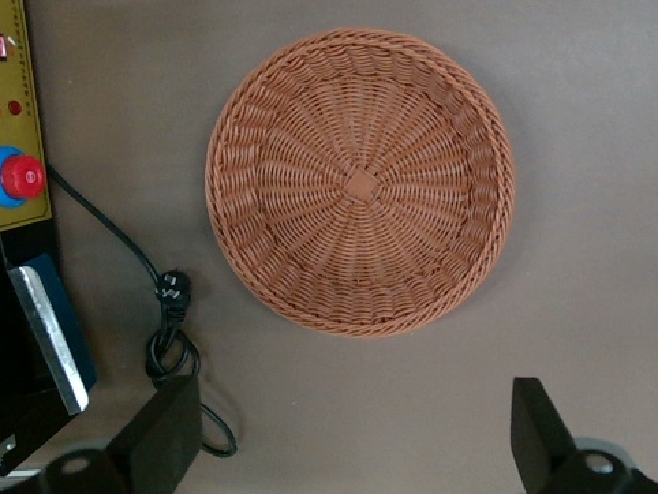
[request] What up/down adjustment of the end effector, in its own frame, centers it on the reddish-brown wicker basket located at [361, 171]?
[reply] up by 0.035 m
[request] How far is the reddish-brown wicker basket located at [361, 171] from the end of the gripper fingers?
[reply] 0.384 m
